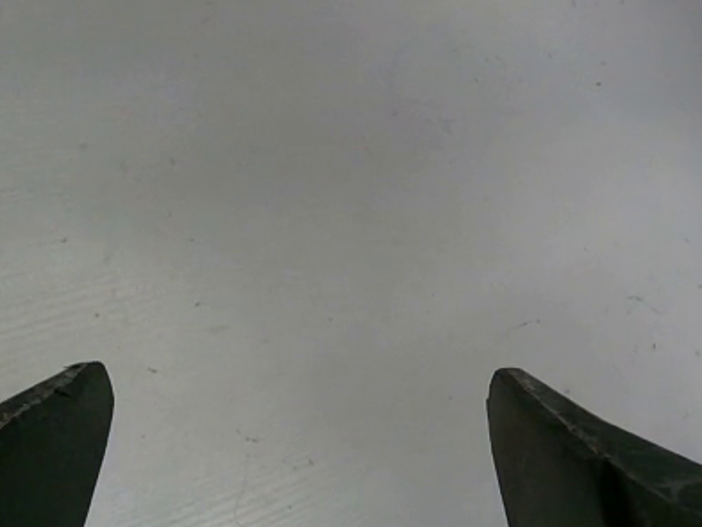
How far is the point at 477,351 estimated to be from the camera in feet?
1.335

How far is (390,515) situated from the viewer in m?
0.350

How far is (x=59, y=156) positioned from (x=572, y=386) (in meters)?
0.327

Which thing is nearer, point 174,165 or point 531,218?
point 174,165

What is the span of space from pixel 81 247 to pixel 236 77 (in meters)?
0.121

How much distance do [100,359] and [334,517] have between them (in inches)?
5.31

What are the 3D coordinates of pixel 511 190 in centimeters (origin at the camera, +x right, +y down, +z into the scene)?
(10.1, -4.6, 45.2)

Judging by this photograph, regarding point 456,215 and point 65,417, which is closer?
point 65,417

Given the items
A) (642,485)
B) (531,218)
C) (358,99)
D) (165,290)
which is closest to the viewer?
(642,485)

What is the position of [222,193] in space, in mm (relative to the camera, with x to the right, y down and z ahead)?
(-62, -33, 338)

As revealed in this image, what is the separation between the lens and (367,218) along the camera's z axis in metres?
0.383

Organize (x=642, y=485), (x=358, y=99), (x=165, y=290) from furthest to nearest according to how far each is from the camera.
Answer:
(x=358, y=99) > (x=165, y=290) > (x=642, y=485)

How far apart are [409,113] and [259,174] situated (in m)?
0.112

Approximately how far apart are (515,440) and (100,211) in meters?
0.230

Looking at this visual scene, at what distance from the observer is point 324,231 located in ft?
1.201

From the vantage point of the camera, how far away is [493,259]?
0.429 meters

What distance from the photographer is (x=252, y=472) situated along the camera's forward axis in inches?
12.40

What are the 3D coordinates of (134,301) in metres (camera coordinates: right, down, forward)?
(-0.095, 0.016, 0.303)

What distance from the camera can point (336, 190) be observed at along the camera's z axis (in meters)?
0.376

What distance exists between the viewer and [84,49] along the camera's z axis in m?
0.316

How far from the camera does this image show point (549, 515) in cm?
10.9

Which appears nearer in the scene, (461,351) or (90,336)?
(90,336)

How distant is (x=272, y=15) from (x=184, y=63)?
6.3 centimetres
